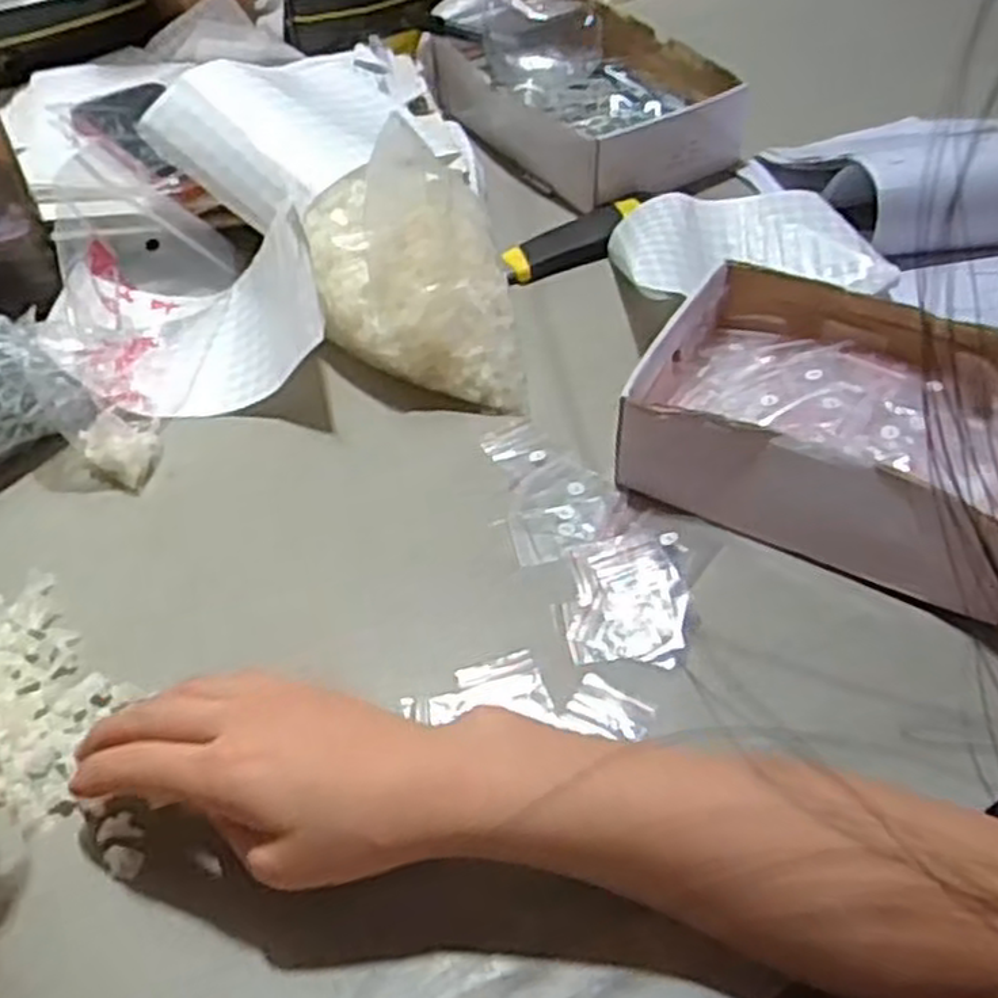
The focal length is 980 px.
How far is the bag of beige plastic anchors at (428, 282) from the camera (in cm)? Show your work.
Edges: (397, 112), (460, 401)
Real span ≈ 18.4 cm
Apparent span = √((460 − 397)² + (401 − 112)²) = 296 px
Distance from the camera = focal length × real span / apparent span = 980 × 18.4 / 296 = 60.9 cm
